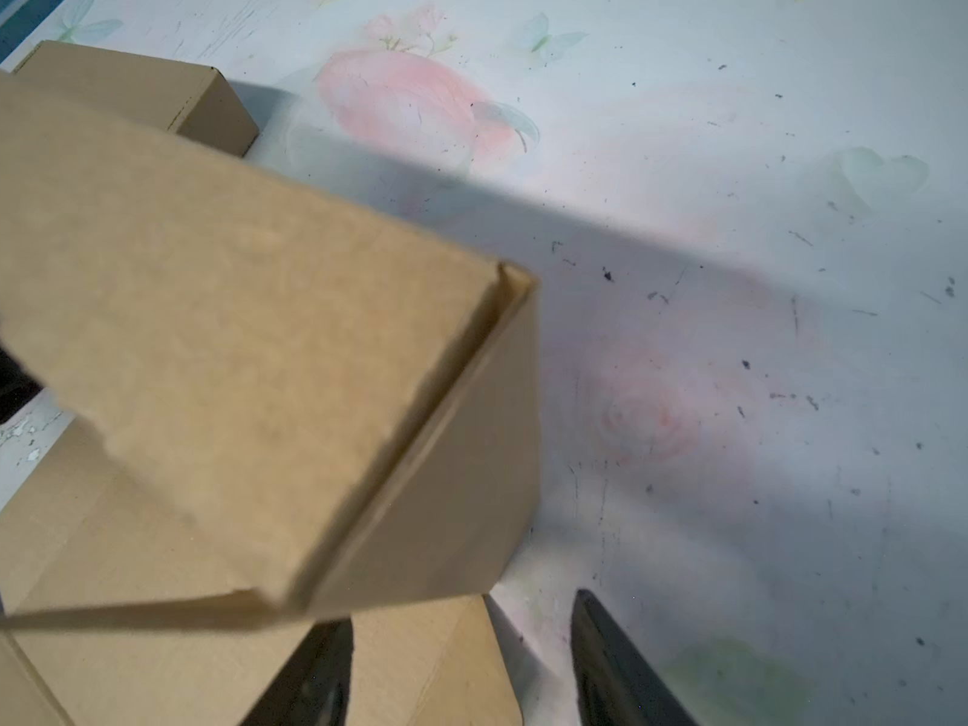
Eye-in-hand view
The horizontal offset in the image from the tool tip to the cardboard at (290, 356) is 2 centimeters to the left.
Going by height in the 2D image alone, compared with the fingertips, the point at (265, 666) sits lower.
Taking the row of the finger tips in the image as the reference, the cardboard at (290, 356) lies above it.
